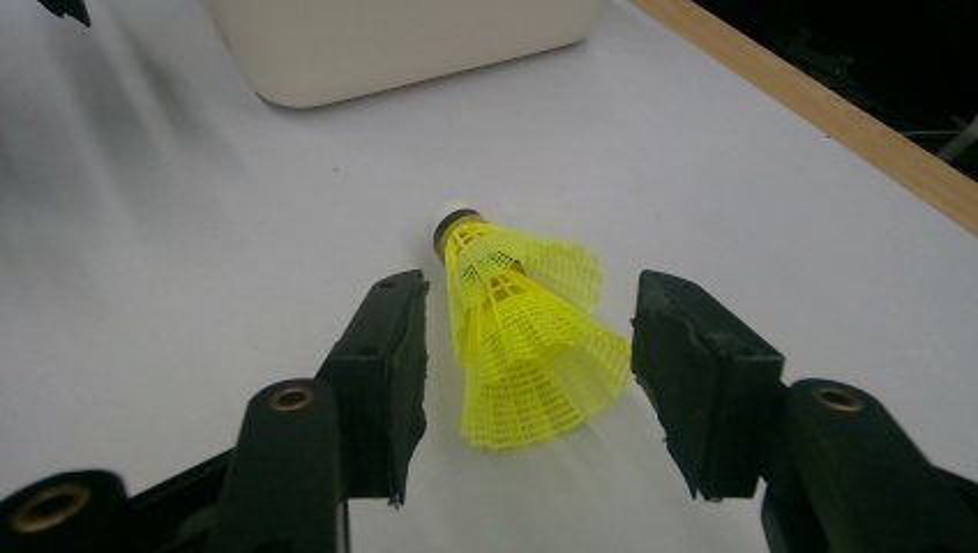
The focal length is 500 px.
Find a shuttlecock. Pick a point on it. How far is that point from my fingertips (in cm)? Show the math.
Where the fingertips would meet: at (527, 314), depth ≈ 11.2 cm
Shuttlecock: at (527, 286), depth ≈ 17.5 cm
Forward = object depth − fingertip depth = 17.5 − 11.2 = 6.3 cm
Right of the fingertips ≈ 0.5 cm
Down from the fingertips ≈ -0.5 cm
Total distance = √(forward² + right² + down²) = √(6.3² + 0.5² + (-0.5)²) = 6.3 cm
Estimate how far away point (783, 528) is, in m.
0.067
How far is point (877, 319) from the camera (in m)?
0.249
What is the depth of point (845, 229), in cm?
28.4
